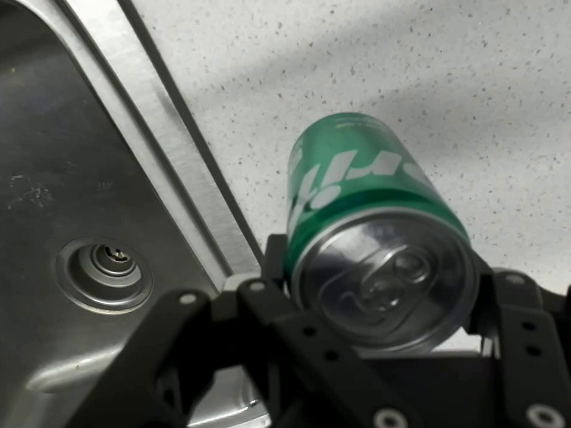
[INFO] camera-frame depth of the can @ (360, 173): 0.15 metres.
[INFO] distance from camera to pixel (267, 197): 0.32 metres.
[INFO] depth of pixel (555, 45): 0.27 metres.
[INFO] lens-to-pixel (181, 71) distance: 0.27 metres.
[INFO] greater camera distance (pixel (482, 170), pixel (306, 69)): Pixel (482, 170).
